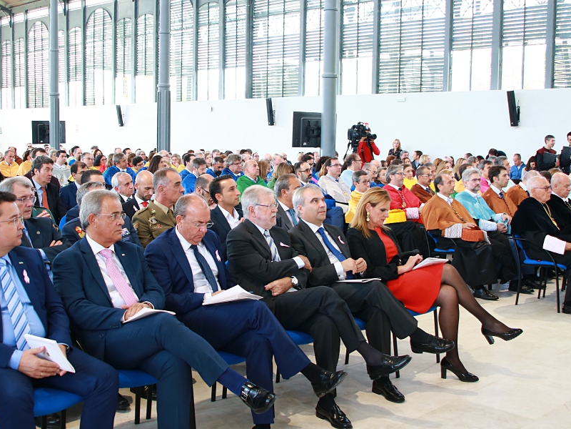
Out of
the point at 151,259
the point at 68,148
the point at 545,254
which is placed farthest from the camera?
the point at 68,148

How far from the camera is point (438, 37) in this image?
15.3m

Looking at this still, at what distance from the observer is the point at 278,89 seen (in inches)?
722

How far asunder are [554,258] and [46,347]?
4.73 metres

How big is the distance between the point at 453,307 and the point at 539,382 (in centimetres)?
69

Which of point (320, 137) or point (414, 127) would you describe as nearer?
point (320, 137)

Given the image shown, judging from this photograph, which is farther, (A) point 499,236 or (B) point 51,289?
(A) point 499,236

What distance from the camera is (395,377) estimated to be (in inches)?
162

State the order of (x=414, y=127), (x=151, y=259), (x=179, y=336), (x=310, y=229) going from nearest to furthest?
(x=179, y=336) → (x=151, y=259) → (x=310, y=229) → (x=414, y=127)

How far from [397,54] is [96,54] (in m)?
12.2

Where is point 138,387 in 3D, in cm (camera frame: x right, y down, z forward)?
(-72, 85, 312)

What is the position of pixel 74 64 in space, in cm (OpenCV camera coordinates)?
(-803, -569, 2416)

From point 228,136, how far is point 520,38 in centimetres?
854

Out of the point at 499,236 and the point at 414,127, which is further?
the point at 414,127

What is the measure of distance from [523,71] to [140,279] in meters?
12.8

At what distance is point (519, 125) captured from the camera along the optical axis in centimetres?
1363

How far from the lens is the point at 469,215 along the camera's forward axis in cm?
632

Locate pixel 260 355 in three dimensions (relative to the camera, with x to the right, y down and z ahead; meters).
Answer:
(-0.12, 0.69, 3.13)

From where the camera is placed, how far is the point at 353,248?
430 centimetres

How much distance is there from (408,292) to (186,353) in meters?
1.86

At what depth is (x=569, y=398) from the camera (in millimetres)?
3768

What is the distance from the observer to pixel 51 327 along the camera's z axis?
2.83 meters

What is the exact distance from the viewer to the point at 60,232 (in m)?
4.38
